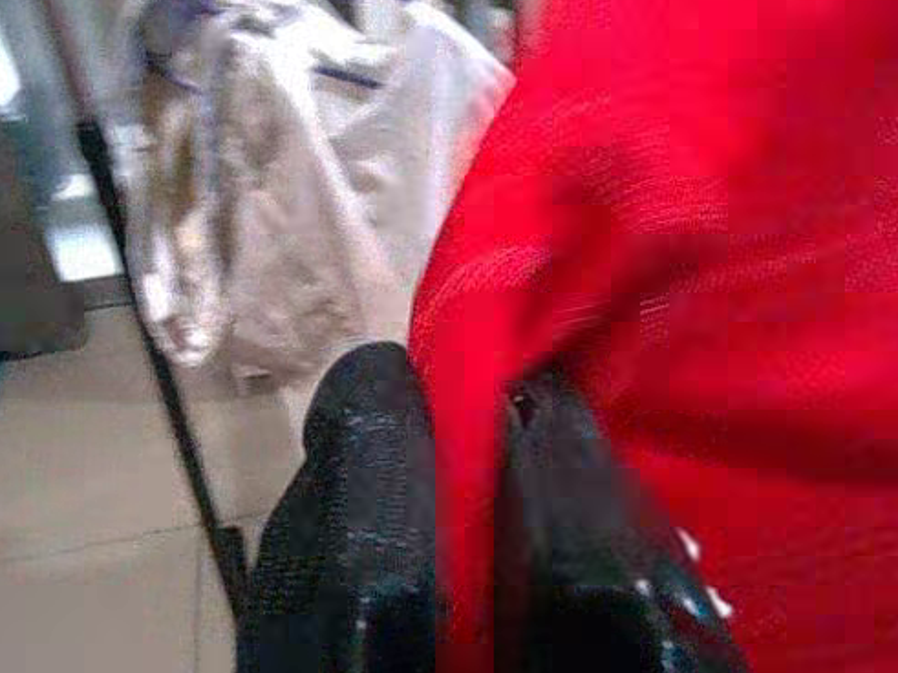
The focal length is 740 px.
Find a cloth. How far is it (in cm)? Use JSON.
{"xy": [293, 189], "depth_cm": 54.4}
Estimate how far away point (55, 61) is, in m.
0.591
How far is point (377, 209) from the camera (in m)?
0.673
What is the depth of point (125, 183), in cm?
63.9
